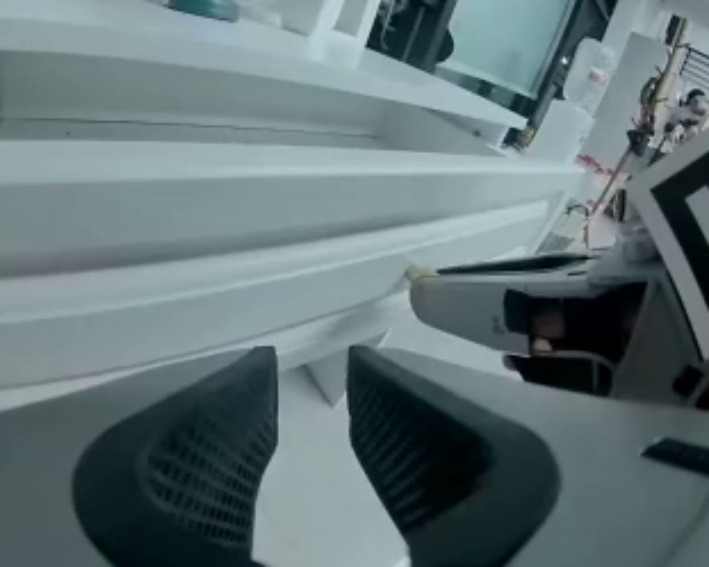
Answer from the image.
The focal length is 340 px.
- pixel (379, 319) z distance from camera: 235 mm.
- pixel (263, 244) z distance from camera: 141 mm.
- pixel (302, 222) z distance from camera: 145 mm.
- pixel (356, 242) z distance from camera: 175 mm.
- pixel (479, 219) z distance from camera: 250 mm.
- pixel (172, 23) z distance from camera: 157 mm.
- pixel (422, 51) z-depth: 1427 mm.
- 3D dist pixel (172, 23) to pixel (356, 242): 182 mm.
